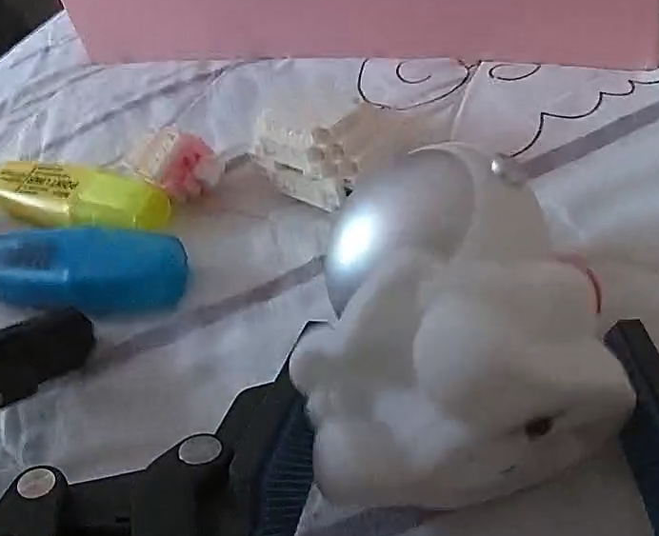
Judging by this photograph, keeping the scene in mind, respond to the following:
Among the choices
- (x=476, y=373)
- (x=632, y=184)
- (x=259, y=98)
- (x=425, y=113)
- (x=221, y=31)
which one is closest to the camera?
(x=476, y=373)

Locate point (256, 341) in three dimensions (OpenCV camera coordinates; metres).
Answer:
(-0.018, 0.018, 0.141)

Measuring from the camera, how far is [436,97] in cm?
18.1

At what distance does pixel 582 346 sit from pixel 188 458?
0.202ft

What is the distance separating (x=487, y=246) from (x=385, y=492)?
43 mm

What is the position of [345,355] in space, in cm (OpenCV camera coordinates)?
(0.2, 1.3, 8.9)

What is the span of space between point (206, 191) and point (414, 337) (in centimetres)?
11.7

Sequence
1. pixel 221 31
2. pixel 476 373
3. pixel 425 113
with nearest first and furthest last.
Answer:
pixel 476 373 < pixel 425 113 < pixel 221 31

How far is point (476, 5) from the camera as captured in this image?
175mm

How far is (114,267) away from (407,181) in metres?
0.090

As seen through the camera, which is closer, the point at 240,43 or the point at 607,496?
the point at 607,496

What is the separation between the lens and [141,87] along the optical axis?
0.247 metres

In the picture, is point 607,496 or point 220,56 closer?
point 607,496

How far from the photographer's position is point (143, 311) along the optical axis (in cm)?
15.9

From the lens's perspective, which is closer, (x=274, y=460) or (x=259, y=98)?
(x=274, y=460)

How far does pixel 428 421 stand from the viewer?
0.082 metres

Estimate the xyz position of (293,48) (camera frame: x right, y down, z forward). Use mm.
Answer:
(-17, -86, 223)

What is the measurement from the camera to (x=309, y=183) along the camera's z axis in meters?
0.159

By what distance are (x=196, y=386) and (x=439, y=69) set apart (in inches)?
5.16

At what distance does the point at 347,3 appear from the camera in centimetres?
19.7

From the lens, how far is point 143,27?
25.3 centimetres

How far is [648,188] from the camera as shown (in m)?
0.131

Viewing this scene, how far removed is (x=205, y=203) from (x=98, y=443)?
0.081 meters
